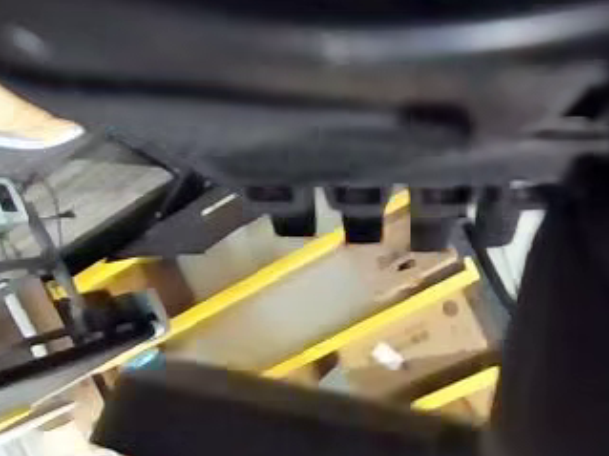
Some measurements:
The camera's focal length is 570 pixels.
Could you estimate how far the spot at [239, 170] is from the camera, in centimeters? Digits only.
7.5
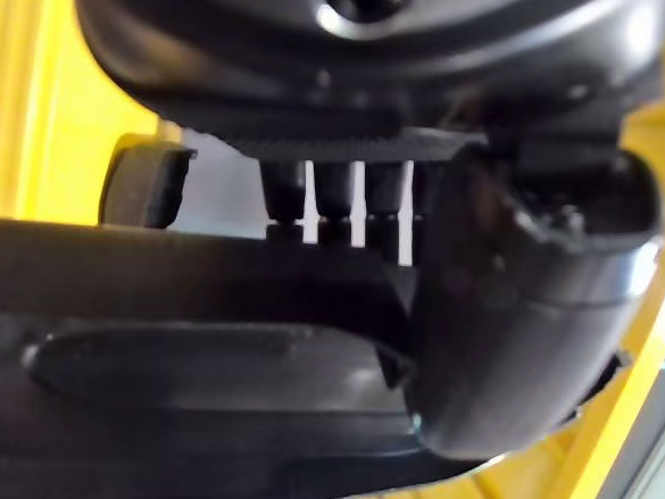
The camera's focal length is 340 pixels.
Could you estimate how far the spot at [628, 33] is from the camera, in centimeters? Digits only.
4.2
